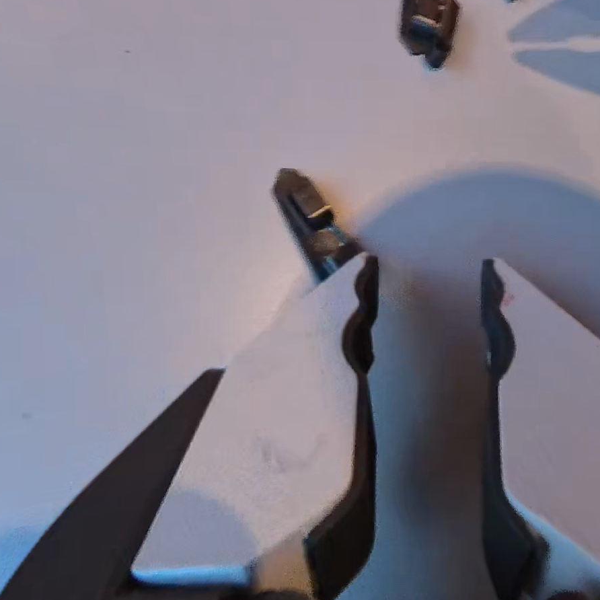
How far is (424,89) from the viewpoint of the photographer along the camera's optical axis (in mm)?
184

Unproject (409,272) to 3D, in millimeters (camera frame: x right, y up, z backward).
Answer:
(36, 8, -167)

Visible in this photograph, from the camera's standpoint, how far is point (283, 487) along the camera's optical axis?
7.5cm

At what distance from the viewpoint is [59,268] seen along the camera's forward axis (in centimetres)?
16.0

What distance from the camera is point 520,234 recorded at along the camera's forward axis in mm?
174

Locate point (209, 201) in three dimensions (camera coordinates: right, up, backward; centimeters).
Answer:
(-2.3, 2.8, -16.8)

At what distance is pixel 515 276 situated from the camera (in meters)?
0.113

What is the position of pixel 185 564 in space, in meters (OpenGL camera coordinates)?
(-0.012, -0.032, -0.069)

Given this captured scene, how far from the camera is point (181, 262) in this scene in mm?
163

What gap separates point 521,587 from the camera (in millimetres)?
69

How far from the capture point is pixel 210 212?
0.548 feet

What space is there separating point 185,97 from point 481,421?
0.131 metres

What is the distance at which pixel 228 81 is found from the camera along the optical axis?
178mm
